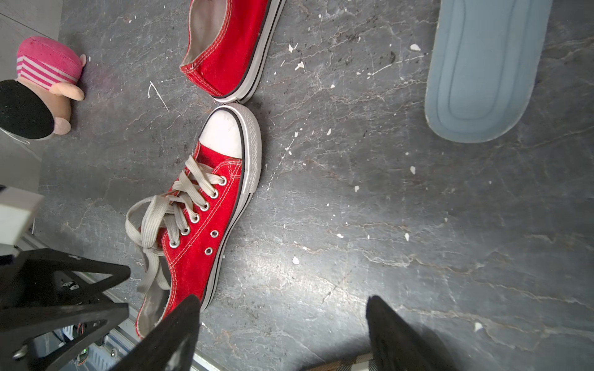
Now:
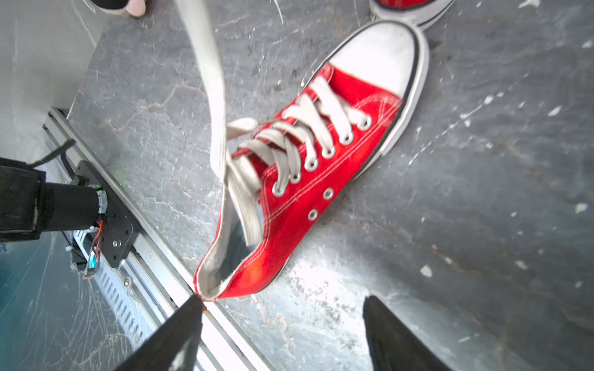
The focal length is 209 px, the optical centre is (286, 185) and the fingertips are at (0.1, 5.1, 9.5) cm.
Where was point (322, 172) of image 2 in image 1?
[204, 221]
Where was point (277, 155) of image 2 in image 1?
[167, 220]
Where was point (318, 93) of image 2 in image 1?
[189, 168]
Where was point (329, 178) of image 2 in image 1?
[211, 223]
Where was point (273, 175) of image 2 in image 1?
[167, 234]
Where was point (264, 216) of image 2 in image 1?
[169, 264]
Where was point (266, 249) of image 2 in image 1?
[178, 286]
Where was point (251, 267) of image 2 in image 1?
[176, 301]
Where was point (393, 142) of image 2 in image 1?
[255, 180]
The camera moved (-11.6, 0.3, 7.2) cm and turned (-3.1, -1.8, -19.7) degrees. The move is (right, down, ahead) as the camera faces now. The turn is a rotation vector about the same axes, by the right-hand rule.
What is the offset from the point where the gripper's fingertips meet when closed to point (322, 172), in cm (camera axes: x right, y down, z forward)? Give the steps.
In image 1: (204, 221)
Lens distortion: small
Without the rotation = (204, 221) rotated by (3.1, 1.8, 19.7) degrees = (206, 181)
Parallax in x = 206 − 322 = -116 px
Pixels from centre = 206 − 286 = -80 px
Depth = (focal length × move right − pixels from centre × move ahead) ÷ parallax = (209 × (-11.6) − (-80) × 7.2) ÷ (-116) = (-2424.4 − (-576)) ÷ (-116) = -1848.4 ÷ (-116) = 15.9 cm
Right of the camera = (x − centre x) × depth ÷ focal length = (322 − 286) × 15.9 ÷ 209 = 2.7 cm
Down from the camera = (y − centre y) × depth ÷ focal length = (172 − 185) × 15.9 ÷ 209 = -1.0 cm
From the fingertips = (right, down, depth) − fingertips = (2.7, -1.0, 15.9) − (0.1, 5.1, 9.5) = (2.6, -6.1, 6.4) cm
Between the fingers? no
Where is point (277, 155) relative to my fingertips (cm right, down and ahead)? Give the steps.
In image 1: (167, 220)
Lens distortion: small
Without the rotation = (167, 220) rotated by (3.1, 1.8, 19.7) degrees = (173, 168)
Parallax in x = 173 − 277 = -104 px
Pixels from centre = 173 − 286 = -113 px
Depth = (focal length × move right − pixels from centre × move ahead) ÷ parallax = (209 × (-11.6) − (-113) × 7.2) ÷ (-104) = (-2424.4 − (-813.6)) ÷ (-104) = -1610.8 ÷ (-104) = 15.5 cm
Right of the camera = (x − centre x) × depth ÷ focal length = (277 − 286) × 15.5 ÷ 209 = -0.7 cm
Down from the camera = (y − centre y) × depth ÷ focal length = (155 − 185) × 15.5 ÷ 209 = -2.2 cm
From the fingertips = (right, down, depth) − fingertips = (-0.7, -2.2, 15.5) − (0.1, 5.1, 9.5) = (-0.8, -7.3, 6.0) cm
Between the fingers? no
